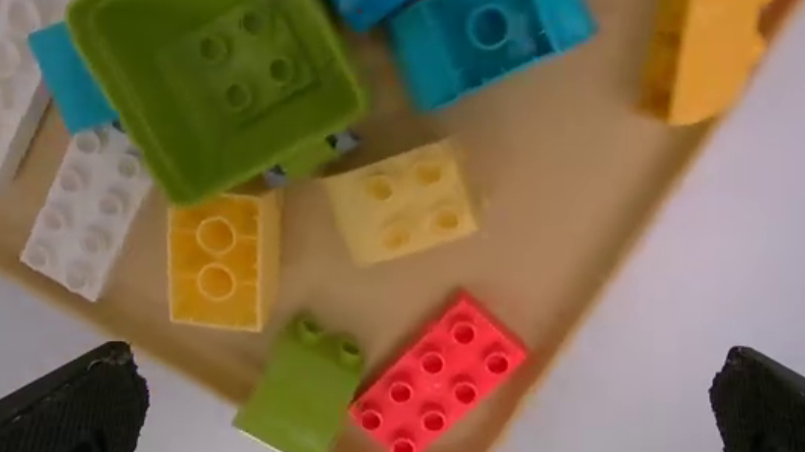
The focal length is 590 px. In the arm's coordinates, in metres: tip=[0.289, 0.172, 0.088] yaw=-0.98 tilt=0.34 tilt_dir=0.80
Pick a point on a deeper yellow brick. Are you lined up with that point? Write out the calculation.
Deeper yellow brick: at (225, 258)
Spot straight below the gripper: (448, 234)
Error right in the picture ≈ -0.076 m
Error up in the picture ≈ -0.009 m
Picture right, in the arm's axes = (cos(yaw), sin(yaw)) = (cos(-0.98), sin(-0.98)) = (0.557, -0.830)
Picture up, in the arm's axes = (-sin(yaw), cos(yaw)) = (0.830, 0.557)
Move = error right · picture right + error up · picture up = -0.076 · (0.557, -0.830) + (-0.009) · (0.830, 0.557) = (-0.050, 0.058) m
Goal = tip + move = (0.289, 0.172) + (-0.050, 0.058) = (0.239, 0.230) m
Distance to move = √((-0.050)² + 0.058²) = 0.077 m
Lined up (within 0.02 m)? 0.077 ≥ 0.02, so no
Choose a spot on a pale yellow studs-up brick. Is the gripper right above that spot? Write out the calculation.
Pale yellow studs-up brick: at (400, 204)
Spot straight below the gripper: (448, 234)
Error right in the picture ≈ -0.015 m
Error up in the picture ≈ 0.010 m
Picture right, in the arm's axes = (cos(yaw), sin(yaw)) = (cos(-0.98), sin(-0.98)) = (0.557, -0.830)
Picture up, in the arm's axes = (-sin(yaw), cos(yaw)) = (0.830, 0.557)
Move = error right · picture right + error up · picture up = -0.015 · (0.557, -0.830) + 0.010 · (0.830, 0.557) = (0.000, 0.018) m
Goal = tip + move = (0.289, 0.172) + (0.000, 0.018) = (0.289, 0.190) m
Distance to move = √(0.000² + 0.018²) = 0.018 m
Lined up (within 0.02 m)? 0.018 < 0.02, so yes
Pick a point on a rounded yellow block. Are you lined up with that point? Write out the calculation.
Rounded yellow block: at (720, 8)
Spot straight below the gripper: (448, 234)
Error right in the picture ≈ 0.076 m
Error up in the picture ≈ 0.068 m
Picture right, in the arm's axes = (cos(yaw), sin(yaw)) = (cos(-0.98), sin(-0.98)) = (0.557, -0.830)
Picture up, in the arm's axes = (-sin(yaw), cos(yaw)) = (0.830, 0.557)
Move = error right · picture right + error up · picture up = 0.076 · (0.557, -0.830) + 0.068 · (0.830, 0.557) = (0.099, -0.025) m
Goal = tip + move = (0.289, 0.172) + (0.099, -0.025) = (0.388, 0.147) m
Distance to move = √(0.099² + (-0.025)²) = 0.102 m
Lined up (within 0.02 m)? 0.102 ≥ 0.02, so no
